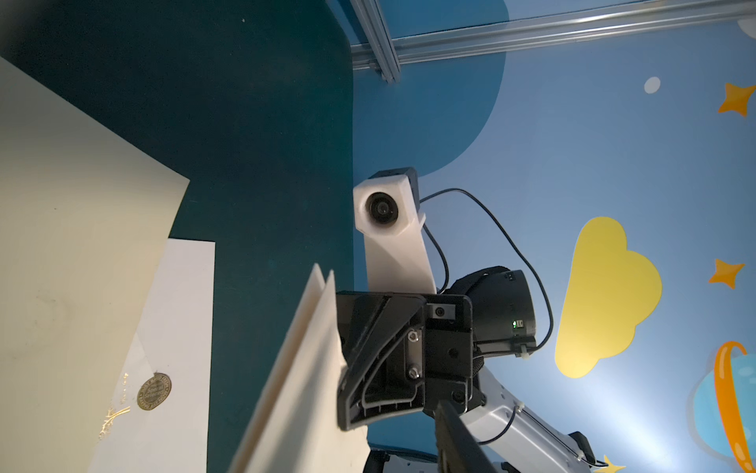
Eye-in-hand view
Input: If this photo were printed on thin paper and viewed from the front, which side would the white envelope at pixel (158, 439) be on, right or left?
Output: left
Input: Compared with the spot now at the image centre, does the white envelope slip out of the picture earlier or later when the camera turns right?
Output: earlier
